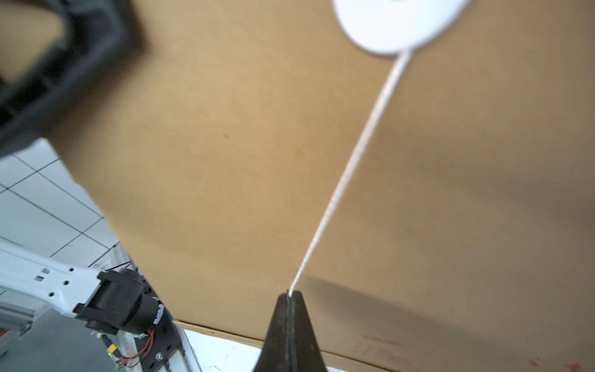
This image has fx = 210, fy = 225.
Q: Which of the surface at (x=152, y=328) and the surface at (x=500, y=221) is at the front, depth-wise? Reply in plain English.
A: It looks like the surface at (x=500, y=221) is nearer.
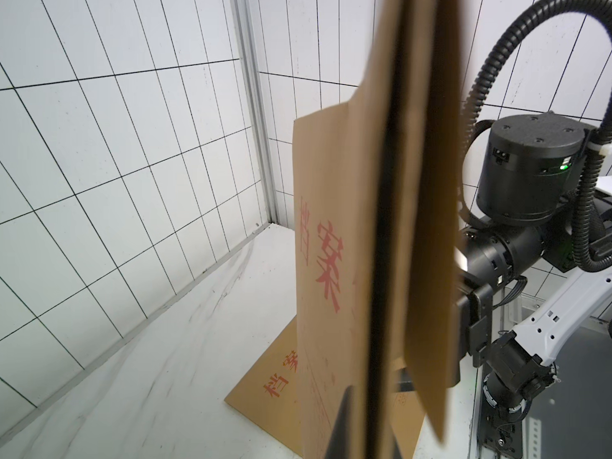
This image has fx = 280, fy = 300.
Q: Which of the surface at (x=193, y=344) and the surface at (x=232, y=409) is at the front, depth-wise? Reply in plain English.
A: It looks like the surface at (x=232, y=409) is nearer.
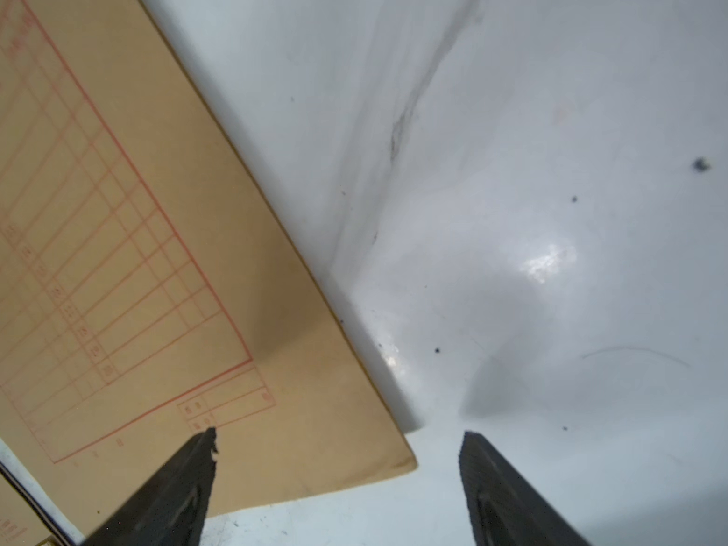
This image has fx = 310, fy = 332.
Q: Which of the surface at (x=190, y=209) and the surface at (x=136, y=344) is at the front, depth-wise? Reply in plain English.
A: It looks like the surface at (x=190, y=209) is nearer.
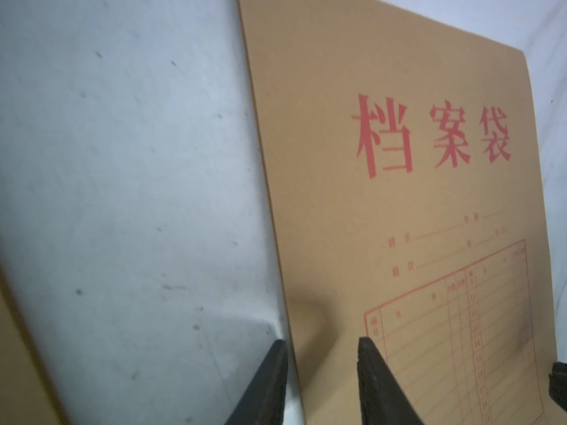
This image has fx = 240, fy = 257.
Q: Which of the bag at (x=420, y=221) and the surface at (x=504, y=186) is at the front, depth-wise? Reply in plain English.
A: It looks like the bag at (x=420, y=221) is nearer.
